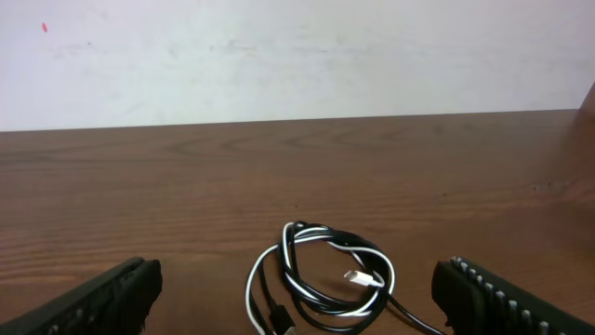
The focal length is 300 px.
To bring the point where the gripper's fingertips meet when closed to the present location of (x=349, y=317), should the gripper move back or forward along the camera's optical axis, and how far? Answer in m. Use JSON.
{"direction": "forward", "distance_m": 0.167}

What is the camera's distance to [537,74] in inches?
29.40

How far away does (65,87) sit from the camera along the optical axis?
0.48 meters

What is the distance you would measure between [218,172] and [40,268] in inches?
8.73

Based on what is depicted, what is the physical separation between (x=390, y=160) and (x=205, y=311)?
370mm

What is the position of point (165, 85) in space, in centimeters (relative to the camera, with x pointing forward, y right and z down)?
(51.4, -23.0, -14.1)

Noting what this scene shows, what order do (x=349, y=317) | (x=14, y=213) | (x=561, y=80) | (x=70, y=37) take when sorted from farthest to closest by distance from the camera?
(x=561, y=80) > (x=70, y=37) > (x=14, y=213) > (x=349, y=317)

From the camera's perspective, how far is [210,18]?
485mm

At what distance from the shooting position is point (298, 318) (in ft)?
0.85

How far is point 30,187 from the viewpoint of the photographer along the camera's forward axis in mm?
381

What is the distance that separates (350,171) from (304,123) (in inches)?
7.34

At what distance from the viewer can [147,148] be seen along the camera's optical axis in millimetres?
484

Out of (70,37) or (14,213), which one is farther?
(70,37)

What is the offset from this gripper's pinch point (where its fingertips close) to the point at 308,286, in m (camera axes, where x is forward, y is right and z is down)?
(0.177, 0.009, 0.073)

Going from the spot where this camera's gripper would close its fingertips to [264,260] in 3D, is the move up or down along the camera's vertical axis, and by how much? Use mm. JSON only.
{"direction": "down", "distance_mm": 61}

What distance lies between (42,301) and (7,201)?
18.0 cm

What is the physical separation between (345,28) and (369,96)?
0.487ft

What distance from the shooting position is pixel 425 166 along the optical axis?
0.50 meters

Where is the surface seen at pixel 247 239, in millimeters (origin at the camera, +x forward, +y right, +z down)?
(334, -57, 79)

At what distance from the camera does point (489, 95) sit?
733 mm

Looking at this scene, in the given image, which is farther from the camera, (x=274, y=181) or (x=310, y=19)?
(x=310, y=19)

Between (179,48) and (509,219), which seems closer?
(509,219)

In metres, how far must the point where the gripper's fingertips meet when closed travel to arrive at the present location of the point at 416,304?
0.23

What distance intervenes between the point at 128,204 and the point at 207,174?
0.11 metres

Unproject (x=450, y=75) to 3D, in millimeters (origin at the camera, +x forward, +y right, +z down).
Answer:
(672, 338, -206)

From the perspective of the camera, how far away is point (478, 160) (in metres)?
0.54

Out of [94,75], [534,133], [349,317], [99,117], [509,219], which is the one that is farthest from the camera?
[534,133]
